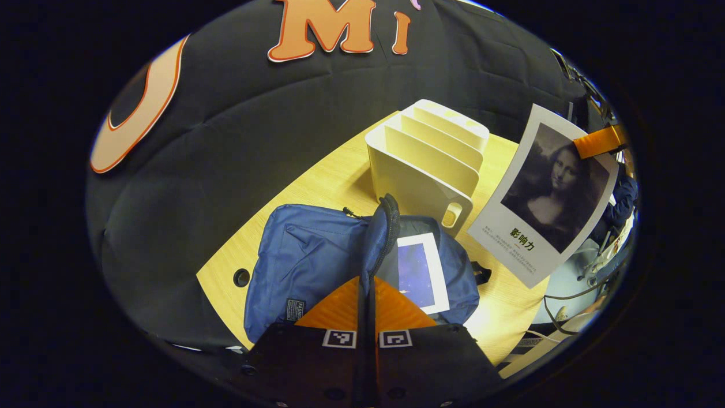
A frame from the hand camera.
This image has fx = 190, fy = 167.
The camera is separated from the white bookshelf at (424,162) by 38.4 cm.
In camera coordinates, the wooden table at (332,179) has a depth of 54.7 cm.
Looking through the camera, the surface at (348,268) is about 29.1 cm away.
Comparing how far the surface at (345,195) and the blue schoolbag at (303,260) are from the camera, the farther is the surface at (345,195).
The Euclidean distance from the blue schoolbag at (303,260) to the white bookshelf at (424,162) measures 33.5 cm.
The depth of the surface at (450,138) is 38.0 cm.
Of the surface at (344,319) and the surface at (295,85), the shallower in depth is the surface at (344,319).
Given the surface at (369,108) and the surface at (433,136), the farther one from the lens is the surface at (369,108).
